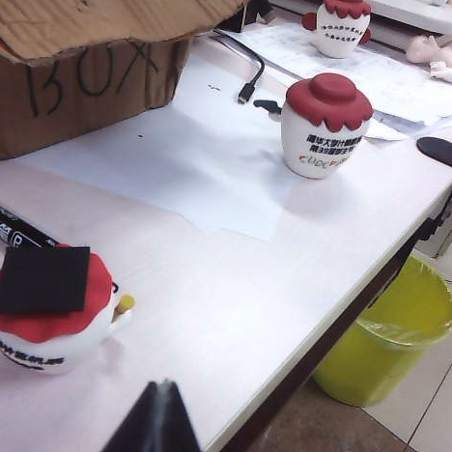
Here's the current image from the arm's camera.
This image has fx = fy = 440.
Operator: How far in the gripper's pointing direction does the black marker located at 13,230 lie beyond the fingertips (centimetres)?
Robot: Close to 15.6 cm.
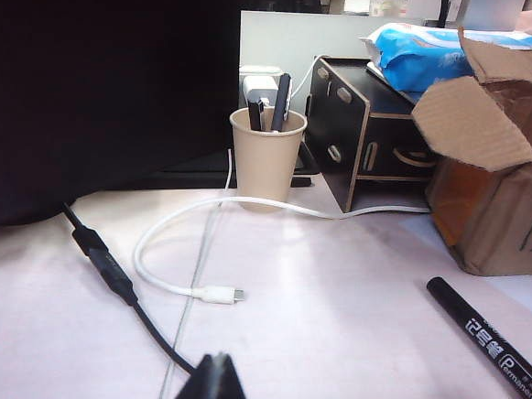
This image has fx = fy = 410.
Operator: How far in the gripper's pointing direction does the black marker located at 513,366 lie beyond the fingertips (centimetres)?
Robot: Close to 11.8 cm.
